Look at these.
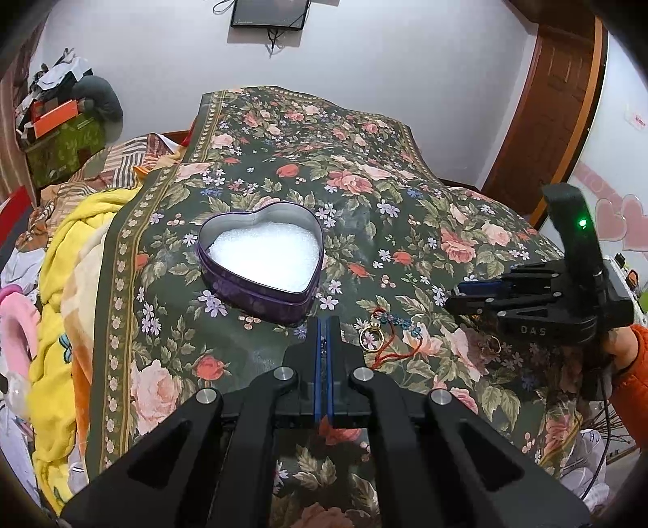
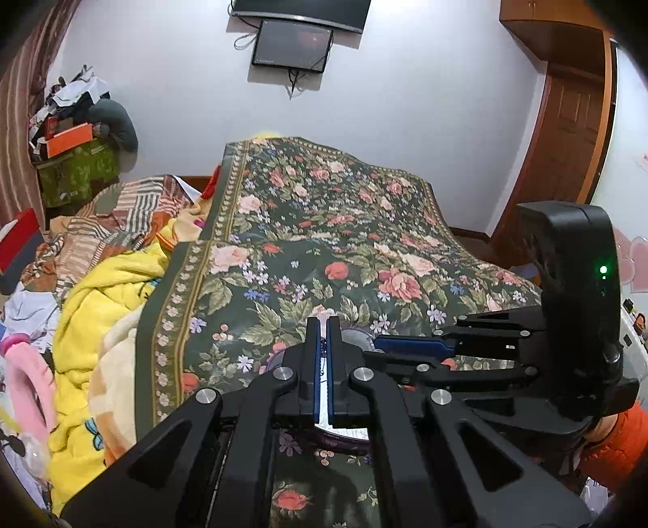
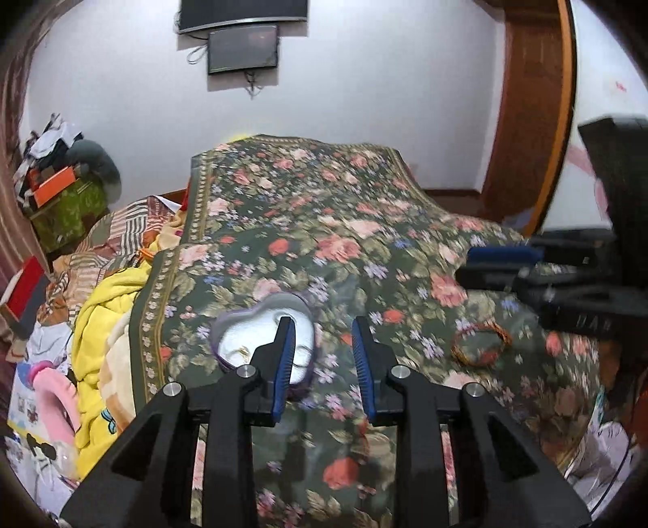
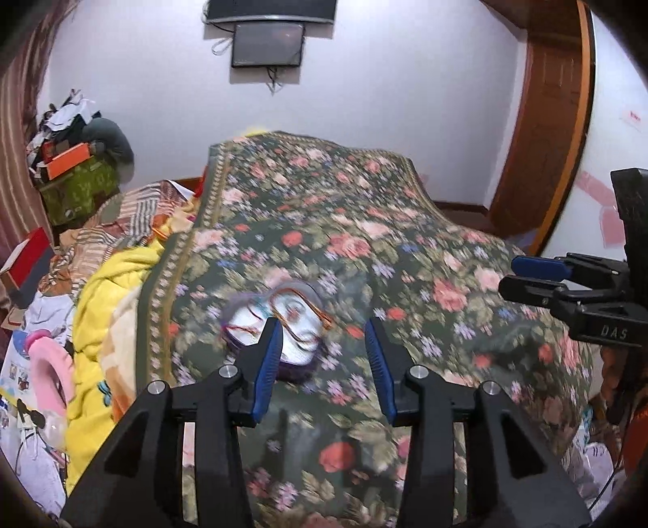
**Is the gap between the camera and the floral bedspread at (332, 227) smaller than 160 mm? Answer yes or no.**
no

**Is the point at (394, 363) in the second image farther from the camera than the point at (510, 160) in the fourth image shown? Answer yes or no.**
no

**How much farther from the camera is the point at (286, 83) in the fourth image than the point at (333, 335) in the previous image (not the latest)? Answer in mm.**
938 mm

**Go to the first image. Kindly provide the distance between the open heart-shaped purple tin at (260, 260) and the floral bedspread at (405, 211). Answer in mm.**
192 mm

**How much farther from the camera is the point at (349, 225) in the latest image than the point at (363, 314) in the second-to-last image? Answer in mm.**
111 mm

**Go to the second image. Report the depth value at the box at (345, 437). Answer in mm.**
133 mm

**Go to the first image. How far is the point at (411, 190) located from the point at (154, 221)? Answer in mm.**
321 mm

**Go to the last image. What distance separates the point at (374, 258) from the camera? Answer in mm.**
327 mm

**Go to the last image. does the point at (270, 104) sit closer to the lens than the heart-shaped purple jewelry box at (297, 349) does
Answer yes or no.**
no

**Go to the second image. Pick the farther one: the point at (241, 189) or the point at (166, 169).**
the point at (166, 169)

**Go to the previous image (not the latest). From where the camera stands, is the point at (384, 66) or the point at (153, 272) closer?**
the point at (153, 272)

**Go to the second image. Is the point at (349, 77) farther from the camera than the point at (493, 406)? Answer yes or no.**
yes

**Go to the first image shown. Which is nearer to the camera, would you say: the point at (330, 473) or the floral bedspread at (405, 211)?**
the point at (330, 473)

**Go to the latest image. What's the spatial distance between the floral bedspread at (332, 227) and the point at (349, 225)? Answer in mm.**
30 mm

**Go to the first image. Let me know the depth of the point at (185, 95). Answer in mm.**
1058 mm

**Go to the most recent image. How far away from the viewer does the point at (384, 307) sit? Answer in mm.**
295 mm

